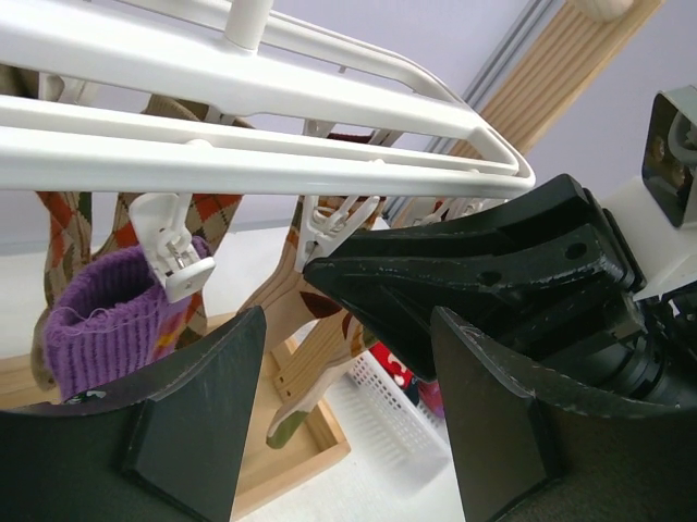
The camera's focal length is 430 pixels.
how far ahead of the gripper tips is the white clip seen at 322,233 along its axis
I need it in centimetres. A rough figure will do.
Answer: approx. 5 centimeters
